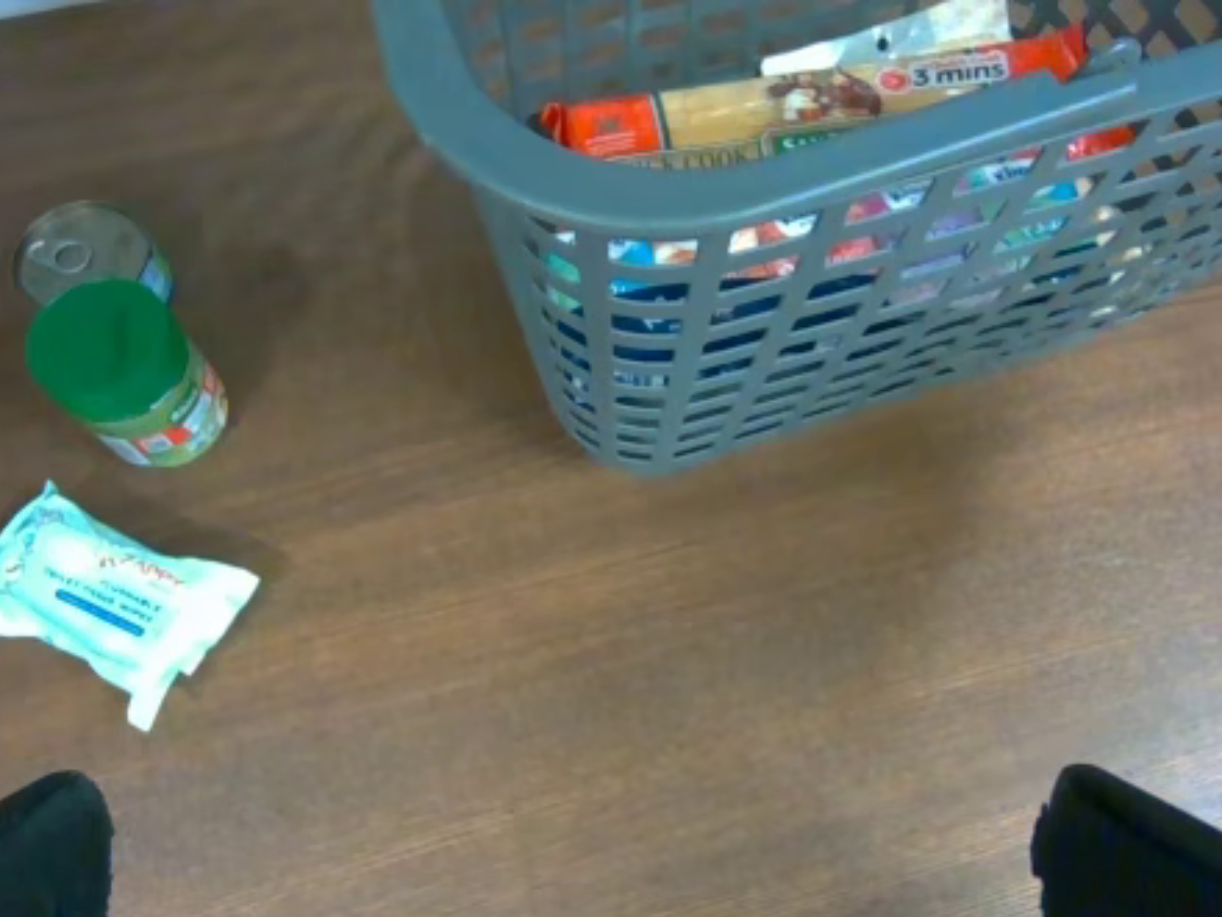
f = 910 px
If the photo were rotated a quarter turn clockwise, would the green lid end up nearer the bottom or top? top
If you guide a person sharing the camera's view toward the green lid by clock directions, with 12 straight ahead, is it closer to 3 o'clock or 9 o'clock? 9 o'clock
